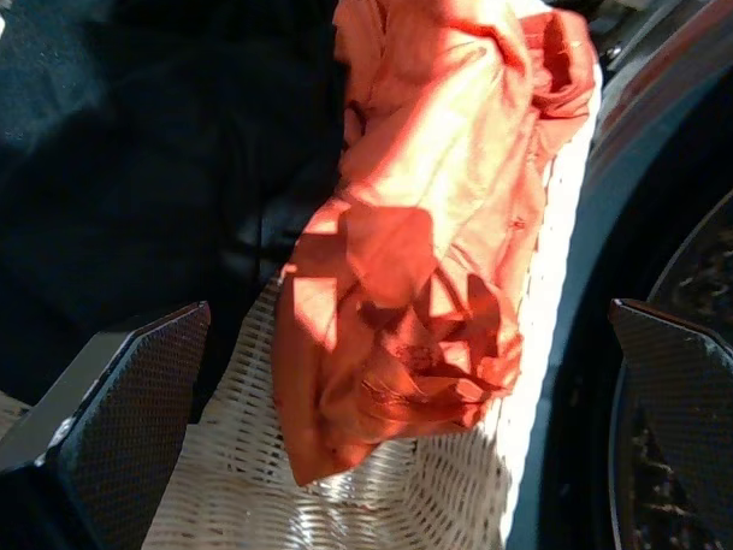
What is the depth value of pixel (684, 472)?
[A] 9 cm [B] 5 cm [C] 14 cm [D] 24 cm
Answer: [A] 9 cm
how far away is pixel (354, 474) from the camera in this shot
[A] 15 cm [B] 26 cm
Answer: [B] 26 cm
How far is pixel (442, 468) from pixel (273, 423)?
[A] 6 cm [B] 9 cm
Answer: [B] 9 cm
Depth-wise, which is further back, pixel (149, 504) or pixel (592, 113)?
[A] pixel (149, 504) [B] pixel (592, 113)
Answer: [B] pixel (592, 113)
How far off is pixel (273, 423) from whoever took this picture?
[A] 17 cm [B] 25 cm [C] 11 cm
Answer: [B] 25 cm
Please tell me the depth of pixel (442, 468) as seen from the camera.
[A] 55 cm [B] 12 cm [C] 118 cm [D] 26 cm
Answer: [D] 26 cm
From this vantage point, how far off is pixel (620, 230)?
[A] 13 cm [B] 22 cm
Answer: [B] 22 cm
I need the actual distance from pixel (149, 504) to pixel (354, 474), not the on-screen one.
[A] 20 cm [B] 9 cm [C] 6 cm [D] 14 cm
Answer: [A] 20 cm
